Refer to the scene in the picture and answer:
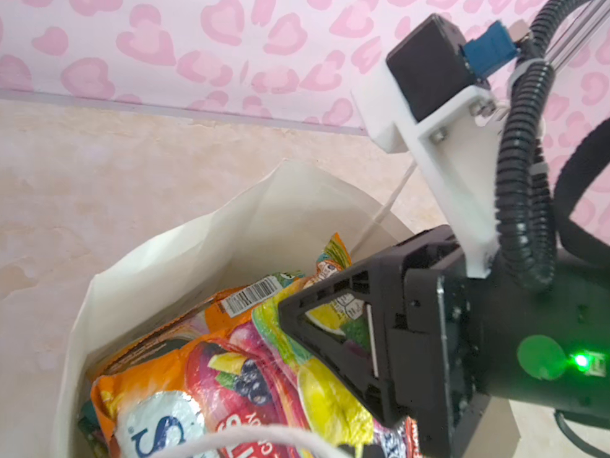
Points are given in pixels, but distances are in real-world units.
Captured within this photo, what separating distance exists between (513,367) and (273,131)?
569mm

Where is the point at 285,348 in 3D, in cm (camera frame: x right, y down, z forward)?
(-0.9, 5.9, 22.3)

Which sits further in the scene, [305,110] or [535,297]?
[305,110]

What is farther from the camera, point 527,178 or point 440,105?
point 440,105

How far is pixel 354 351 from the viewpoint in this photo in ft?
0.609

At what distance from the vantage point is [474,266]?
148mm

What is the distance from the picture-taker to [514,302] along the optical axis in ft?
0.455

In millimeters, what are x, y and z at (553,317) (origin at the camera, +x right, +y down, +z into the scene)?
(83, 28, 130)

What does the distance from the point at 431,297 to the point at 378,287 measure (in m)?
0.025

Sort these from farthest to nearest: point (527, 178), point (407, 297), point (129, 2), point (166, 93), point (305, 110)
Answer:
1. point (305, 110)
2. point (166, 93)
3. point (129, 2)
4. point (407, 297)
5. point (527, 178)

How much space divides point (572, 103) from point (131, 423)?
911 mm

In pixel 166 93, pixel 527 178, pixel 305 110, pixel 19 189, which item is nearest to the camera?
pixel 527 178

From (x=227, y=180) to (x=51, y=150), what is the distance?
0.192 m

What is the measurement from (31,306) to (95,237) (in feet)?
0.276

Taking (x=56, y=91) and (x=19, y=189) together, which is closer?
(x=19, y=189)

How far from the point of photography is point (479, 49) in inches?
5.64

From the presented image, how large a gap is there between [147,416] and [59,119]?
438 millimetres

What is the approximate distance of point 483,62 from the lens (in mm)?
142

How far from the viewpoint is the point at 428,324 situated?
5.35 inches

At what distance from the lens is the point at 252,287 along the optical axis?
26.1 centimetres

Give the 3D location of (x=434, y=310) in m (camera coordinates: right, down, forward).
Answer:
(0.043, 0.025, 0.133)

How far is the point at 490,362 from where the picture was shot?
14.5 cm

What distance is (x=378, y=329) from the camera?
0.511 ft
